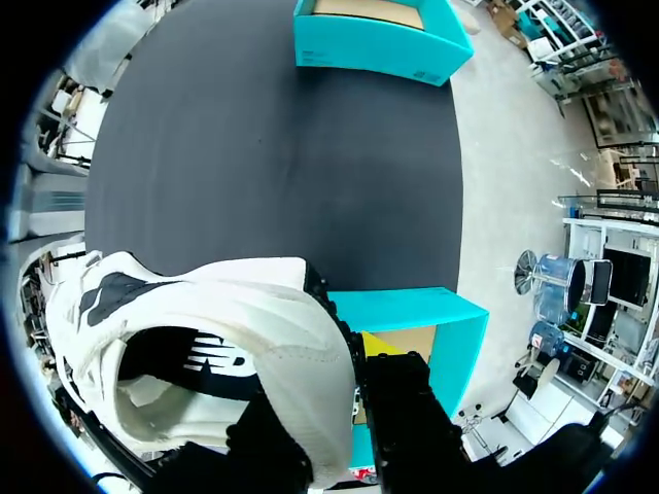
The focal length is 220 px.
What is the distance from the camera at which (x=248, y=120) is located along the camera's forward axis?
30.2cm

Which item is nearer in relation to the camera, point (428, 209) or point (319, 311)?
point (319, 311)

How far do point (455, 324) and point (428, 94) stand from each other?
45.1 cm

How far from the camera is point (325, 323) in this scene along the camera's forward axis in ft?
0.277

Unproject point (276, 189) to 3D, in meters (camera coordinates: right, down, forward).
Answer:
(-0.112, -0.103, 0.327)

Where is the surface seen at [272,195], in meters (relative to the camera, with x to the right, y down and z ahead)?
(-0.119, -0.094, 0.327)

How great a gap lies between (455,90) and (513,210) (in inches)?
39.61

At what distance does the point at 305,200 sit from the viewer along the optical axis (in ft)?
1.100

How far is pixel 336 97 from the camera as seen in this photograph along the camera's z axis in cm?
31.5

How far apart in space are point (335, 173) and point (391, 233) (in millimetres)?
137

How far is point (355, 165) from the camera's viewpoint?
337 mm

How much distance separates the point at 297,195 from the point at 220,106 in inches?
9.71

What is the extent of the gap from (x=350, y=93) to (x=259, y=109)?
16.6cm

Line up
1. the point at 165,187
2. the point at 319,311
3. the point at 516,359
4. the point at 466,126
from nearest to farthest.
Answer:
the point at 319,311 < the point at 165,187 < the point at 466,126 < the point at 516,359

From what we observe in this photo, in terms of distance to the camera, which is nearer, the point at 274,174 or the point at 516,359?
the point at 274,174

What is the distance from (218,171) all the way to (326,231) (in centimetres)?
22.0

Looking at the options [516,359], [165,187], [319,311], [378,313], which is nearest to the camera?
[319,311]

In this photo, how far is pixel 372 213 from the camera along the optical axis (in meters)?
0.352

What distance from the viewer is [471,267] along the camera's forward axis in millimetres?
1281

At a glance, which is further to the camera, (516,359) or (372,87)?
(516,359)

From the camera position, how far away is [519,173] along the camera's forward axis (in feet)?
4.084

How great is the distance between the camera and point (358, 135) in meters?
0.330

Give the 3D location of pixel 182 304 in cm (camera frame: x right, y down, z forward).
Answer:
(-6.2, 1.9, 6.4)
